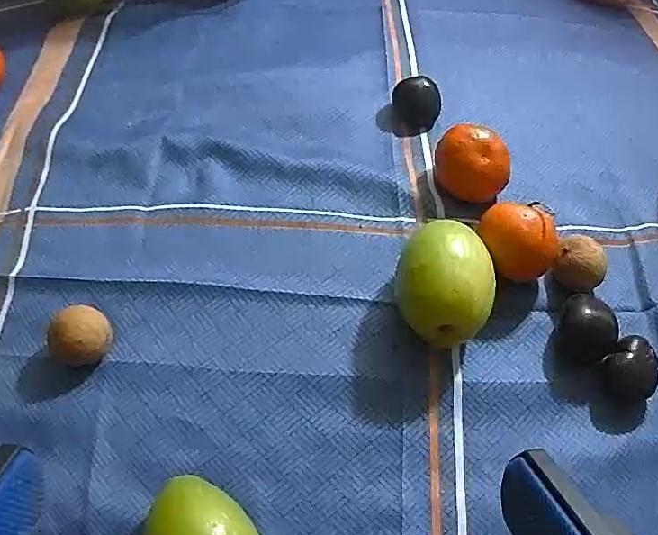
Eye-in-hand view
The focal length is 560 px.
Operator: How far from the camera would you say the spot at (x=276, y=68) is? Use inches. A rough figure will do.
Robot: 12 inches
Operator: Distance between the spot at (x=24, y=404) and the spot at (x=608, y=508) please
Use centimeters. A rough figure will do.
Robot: 24 centimeters
